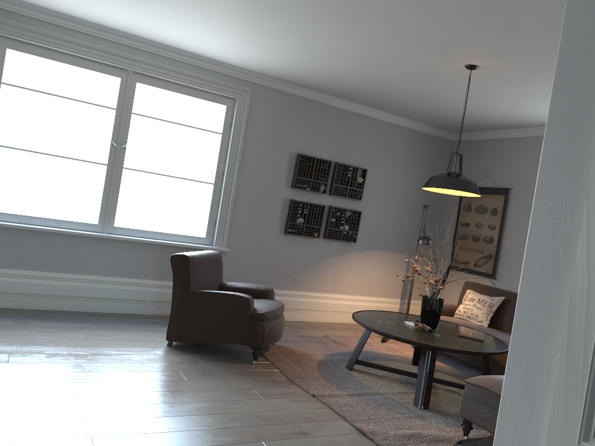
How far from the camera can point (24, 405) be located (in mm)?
2823

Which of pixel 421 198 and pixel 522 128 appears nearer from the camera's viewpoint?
pixel 522 128

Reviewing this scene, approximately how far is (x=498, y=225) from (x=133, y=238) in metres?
4.31

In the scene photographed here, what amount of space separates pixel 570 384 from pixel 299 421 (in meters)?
2.26

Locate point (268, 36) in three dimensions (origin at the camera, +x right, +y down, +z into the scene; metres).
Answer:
(-0.25, -1.57, 4.42)

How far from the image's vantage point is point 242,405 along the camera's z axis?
10.9 ft

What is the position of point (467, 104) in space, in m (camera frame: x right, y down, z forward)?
(1.84, -1.24, 5.57)

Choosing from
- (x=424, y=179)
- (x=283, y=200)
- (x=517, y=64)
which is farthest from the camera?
(x=424, y=179)

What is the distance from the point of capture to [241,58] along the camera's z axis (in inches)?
205

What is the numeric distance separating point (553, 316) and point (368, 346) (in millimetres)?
4187

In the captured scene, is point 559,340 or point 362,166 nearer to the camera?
point 559,340

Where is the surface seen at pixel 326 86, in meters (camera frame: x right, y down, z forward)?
(0.33, -1.49, 5.74)

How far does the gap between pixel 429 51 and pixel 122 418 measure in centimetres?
345

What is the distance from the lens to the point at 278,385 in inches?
150

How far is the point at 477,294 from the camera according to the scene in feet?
18.5

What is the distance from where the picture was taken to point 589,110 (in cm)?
130

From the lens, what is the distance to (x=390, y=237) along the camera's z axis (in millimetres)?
6866

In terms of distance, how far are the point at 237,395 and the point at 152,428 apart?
0.80 m

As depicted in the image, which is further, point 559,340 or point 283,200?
point 283,200

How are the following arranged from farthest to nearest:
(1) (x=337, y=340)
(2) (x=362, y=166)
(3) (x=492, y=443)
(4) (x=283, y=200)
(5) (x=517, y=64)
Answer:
1. (2) (x=362, y=166)
2. (4) (x=283, y=200)
3. (1) (x=337, y=340)
4. (5) (x=517, y=64)
5. (3) (x=492, y=443)

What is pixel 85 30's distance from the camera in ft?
15.9

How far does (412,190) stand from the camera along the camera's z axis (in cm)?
699

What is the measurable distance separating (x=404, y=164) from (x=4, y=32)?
4737mm
